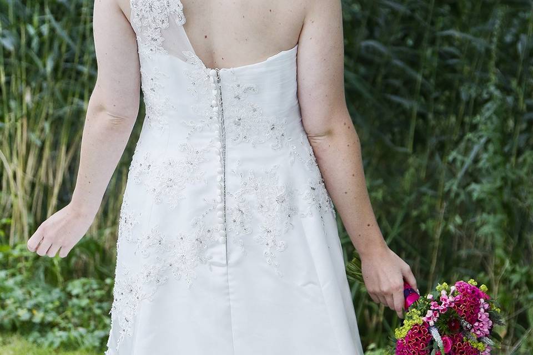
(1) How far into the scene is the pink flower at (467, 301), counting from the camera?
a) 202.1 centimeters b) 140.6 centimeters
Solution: a) 202.1 centimeters
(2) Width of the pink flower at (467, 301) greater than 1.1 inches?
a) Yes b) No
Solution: a) Yes
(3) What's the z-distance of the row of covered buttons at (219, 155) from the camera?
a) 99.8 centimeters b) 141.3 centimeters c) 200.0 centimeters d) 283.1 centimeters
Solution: c) 200.0 centimeters
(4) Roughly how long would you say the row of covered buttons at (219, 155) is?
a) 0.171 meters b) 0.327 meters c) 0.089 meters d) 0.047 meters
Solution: b) 0.327 meters
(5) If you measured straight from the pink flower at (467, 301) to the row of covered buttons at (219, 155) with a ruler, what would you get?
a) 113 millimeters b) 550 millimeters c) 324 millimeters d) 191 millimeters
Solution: b) 550 millimeters
